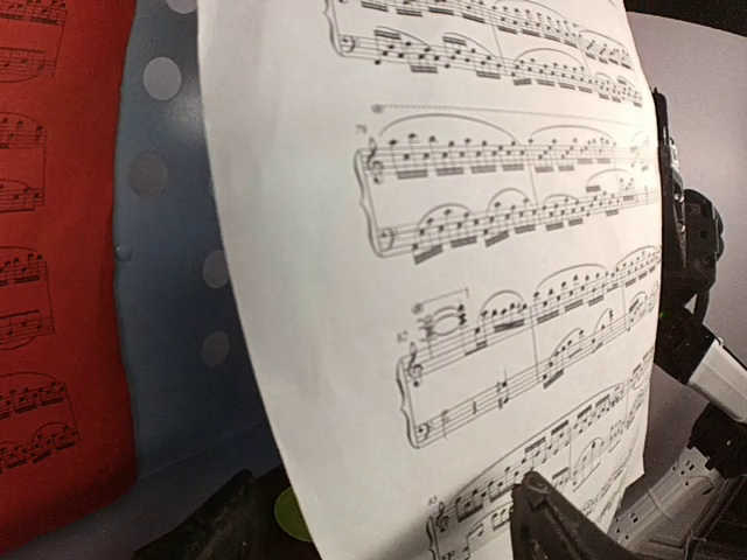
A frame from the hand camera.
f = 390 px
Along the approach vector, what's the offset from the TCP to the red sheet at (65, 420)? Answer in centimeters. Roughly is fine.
2 cm.
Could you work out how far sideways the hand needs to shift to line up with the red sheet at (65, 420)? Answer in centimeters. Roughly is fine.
Left 13 cm.
